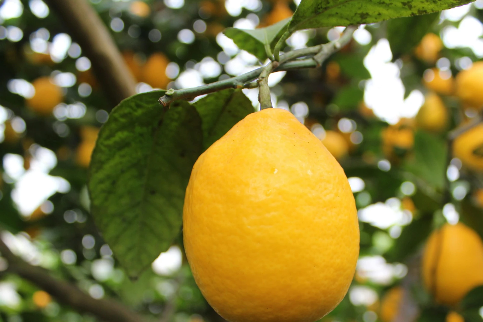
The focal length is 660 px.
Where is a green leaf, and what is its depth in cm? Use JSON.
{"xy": [142, 176], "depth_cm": 32.0}
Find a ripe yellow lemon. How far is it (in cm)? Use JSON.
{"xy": [270, 224], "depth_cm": 25.3}
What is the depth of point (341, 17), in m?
0.27
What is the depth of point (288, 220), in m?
0.25
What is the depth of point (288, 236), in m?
0.25
